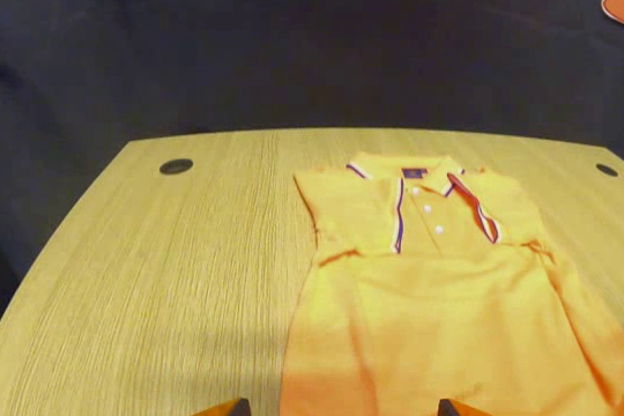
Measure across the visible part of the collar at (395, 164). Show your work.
True size: about 14.7 cm
Endpoints: (355, 156), (447, 176)
Size in pixels = sqrt((447 - 355)^2 + (176 - 156)^2) = 94 px
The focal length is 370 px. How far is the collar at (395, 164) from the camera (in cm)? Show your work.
Depth = focal length * true size / size in pixels = 370 * 14.7 / 94 = 57.9 cm
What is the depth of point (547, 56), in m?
0.56
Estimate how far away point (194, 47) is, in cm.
52.3
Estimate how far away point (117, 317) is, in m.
0.31
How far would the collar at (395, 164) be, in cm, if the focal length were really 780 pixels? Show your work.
Depth = focal length * true size / size in pixels = 780 * 14.7 / 94 = 122.0 cm
